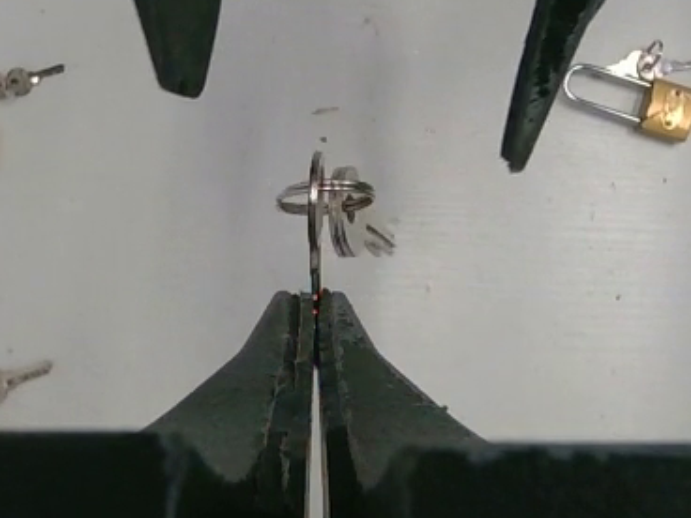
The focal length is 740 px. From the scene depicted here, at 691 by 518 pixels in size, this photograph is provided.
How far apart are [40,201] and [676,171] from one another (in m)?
0.357

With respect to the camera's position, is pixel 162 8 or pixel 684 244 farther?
pixel 684 244

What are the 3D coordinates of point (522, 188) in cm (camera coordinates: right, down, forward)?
(9.8, -3.9, 41.2)

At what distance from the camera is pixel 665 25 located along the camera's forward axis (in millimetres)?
416

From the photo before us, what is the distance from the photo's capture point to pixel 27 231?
1.334ft

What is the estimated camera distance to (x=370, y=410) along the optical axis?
3.44 inches

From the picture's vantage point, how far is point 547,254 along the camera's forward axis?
1.349 feet

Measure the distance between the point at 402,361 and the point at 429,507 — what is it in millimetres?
379

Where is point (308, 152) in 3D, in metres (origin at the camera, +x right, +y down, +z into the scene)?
(-0.021, -0.060, 0.411)

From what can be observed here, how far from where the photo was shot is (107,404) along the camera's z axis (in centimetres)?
40.5

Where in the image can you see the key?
(312, 214)

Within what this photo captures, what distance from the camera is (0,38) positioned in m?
0.409

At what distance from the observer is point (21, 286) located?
0.406m

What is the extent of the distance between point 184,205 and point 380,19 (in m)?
0.153

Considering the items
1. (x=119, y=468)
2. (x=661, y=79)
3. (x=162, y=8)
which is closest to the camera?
(x=119, y=468)

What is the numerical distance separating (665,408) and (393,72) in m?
0.237

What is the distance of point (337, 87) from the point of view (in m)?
0.412
